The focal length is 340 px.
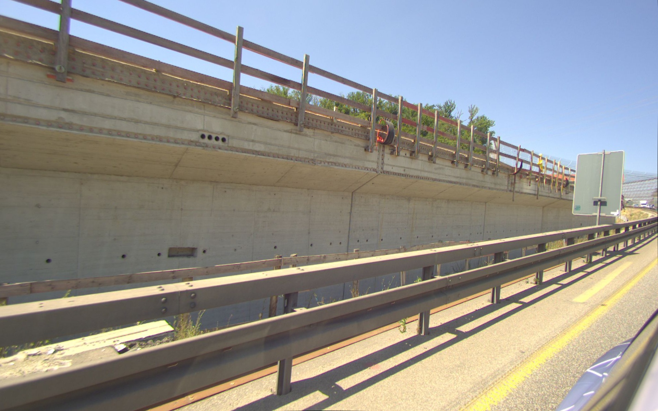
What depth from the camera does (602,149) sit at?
11098 mm

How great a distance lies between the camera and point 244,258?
8203mm

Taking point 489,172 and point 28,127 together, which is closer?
point 28,127

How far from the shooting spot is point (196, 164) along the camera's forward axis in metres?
6.89

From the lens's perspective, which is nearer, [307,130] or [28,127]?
[28,127]

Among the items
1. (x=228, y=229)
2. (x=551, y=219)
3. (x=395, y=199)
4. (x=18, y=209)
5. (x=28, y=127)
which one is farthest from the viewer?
(x=551, y=219)

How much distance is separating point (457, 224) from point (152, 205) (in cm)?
1262

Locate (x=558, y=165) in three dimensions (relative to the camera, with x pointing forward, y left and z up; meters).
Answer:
(21.17, -14.53, 2.14)

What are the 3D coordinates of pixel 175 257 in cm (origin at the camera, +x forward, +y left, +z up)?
(712, 312, -113)

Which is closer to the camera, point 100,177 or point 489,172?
point 100,177

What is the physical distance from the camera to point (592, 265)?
8553 mm

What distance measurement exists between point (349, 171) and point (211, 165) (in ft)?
12.1

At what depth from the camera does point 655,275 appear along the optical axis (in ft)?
24.0

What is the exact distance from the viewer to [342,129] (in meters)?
8.81

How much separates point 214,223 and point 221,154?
1.70 m

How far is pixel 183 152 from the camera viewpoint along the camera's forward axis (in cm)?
637

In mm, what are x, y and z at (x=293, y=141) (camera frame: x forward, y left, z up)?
(7798, 703, 1314)

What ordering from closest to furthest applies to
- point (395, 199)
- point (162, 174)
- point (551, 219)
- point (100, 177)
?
point (100, 177), point (162, 174), point (395, 199), point (551, 219)

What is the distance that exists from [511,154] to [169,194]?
50.4 ft

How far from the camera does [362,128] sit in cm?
930

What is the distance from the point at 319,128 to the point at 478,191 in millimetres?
9817

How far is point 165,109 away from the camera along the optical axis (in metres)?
5.93

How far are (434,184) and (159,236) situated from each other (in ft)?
30.3
